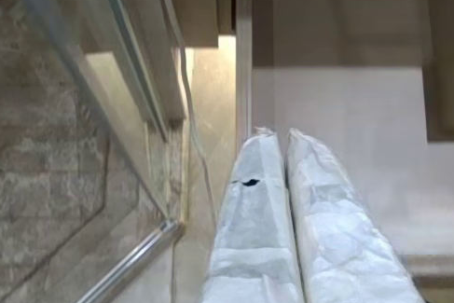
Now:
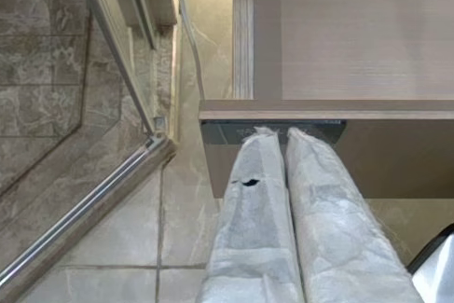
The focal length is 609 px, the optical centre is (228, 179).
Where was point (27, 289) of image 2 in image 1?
out of view
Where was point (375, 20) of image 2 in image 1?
[354, 143]
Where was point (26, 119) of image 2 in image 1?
[56, 202]
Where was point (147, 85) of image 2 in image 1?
[161, 174]
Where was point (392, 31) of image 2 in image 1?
[369, 153]
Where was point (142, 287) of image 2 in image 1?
out of view
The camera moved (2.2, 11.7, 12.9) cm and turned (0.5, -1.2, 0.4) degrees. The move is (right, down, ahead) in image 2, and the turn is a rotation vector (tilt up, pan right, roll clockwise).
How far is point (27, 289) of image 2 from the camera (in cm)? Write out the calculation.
Match in image 1: out of view, so can't triangulate
Depth by eye: about 72.0 cm
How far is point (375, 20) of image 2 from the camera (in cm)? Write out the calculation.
Match in image 1: (354, 143)
Lens distortion: small
Without the rotation = (354, 143) rotated by (-0.5, 1.2, -0.4) degrees = (367, 147)
Parallax in y = 147 - 20 = 127 px
Pixels from centre = 147 - 179 = -32 px
Depth = (focal length * move down - pixels from centre * move ahead) / parallax = (609 * 11.7 - (-32) * 12.9) / 127 = (7125.3 - (-412.8)) / 127 = 7538.1 / 127 = 59.4 cm
